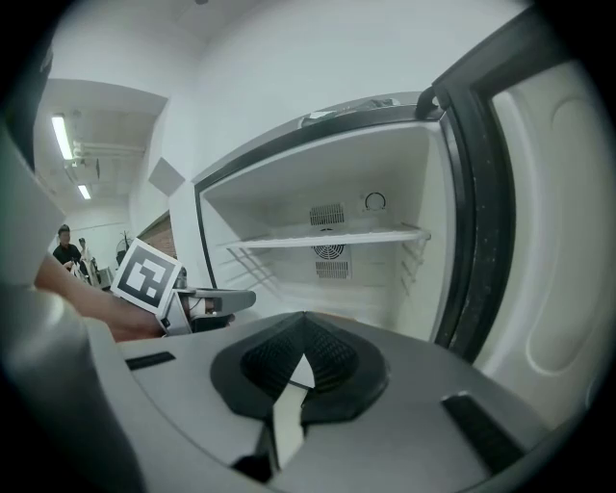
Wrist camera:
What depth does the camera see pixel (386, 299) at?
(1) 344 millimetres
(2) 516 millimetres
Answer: (1)
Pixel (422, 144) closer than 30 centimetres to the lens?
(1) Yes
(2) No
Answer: (1)
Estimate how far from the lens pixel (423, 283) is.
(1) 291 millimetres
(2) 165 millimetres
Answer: (2)
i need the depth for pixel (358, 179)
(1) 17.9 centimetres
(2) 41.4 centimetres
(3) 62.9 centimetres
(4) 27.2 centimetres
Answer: (4)
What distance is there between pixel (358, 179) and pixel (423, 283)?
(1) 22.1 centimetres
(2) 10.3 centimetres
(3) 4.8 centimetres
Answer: (1)
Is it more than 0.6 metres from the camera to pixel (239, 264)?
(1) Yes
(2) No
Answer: (2)
